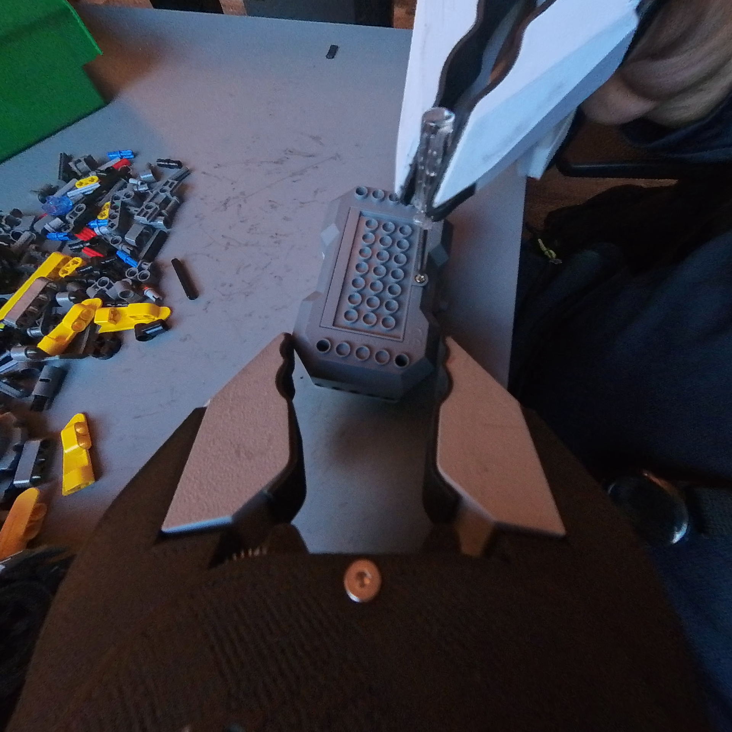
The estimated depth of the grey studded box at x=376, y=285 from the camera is 0.135m.
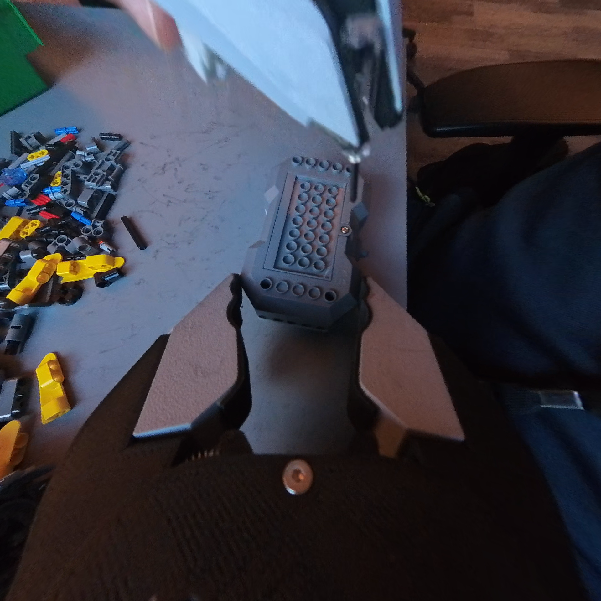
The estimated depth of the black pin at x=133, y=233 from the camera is 0.177m.
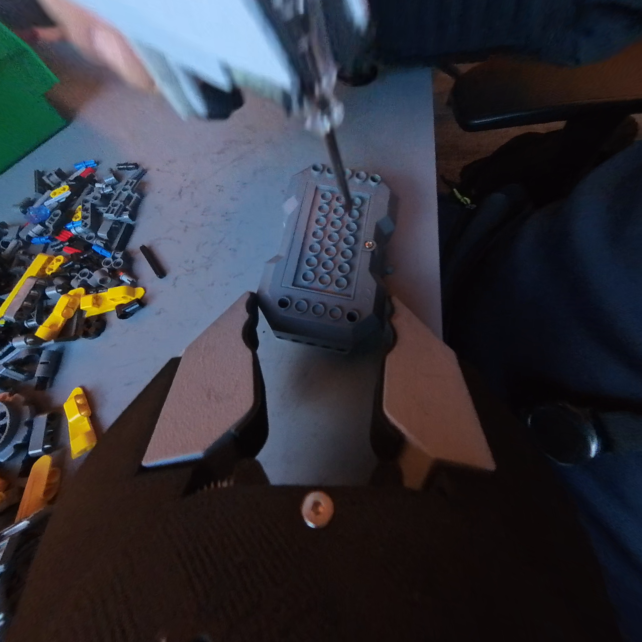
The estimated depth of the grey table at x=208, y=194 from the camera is 0.207m.
